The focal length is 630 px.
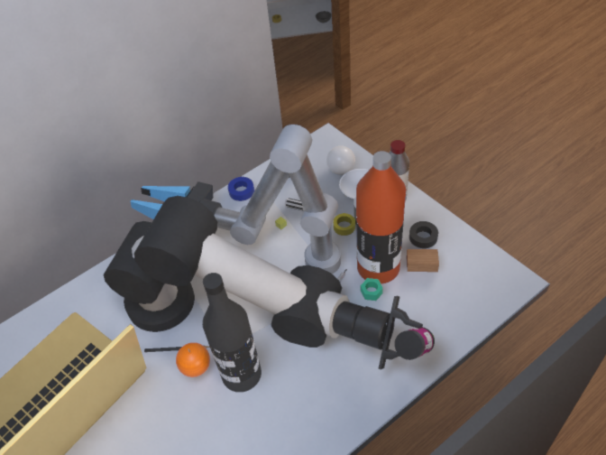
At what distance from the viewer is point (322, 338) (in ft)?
3.81

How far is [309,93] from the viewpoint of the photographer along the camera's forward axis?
2763 mm

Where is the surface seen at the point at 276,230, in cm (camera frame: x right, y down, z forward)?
(-5.9, 0.7, 139.7)

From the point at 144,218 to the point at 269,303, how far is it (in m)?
0.70

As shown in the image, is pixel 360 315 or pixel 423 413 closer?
pixel 360 315

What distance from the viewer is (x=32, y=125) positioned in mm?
1335

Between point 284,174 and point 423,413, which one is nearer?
point 284,174

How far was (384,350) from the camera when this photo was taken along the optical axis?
1.12 metres

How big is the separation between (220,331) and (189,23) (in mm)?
784

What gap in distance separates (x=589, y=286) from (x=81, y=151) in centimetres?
157.5

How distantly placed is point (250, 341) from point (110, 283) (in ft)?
0.99

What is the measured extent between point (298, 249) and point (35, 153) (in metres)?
0.62

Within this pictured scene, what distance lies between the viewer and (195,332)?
4.080 ft

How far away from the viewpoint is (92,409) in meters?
1.08

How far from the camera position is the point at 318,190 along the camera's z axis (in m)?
1.16

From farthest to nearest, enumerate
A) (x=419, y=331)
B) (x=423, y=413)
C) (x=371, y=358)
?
(x=423, y=413)
(x=371, y=358)
(x=419, y=331)

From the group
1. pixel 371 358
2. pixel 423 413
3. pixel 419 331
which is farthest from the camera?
pixel 423 413

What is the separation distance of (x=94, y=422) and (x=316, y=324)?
441 mm

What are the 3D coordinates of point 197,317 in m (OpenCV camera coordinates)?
(-0.213, 0.181, 1.266)

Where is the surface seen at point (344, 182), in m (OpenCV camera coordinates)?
(0.094, -0.102, 1.453)

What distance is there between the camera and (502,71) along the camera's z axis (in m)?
2.76

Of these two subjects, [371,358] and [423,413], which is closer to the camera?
[371,358]

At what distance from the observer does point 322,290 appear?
46.29 inches
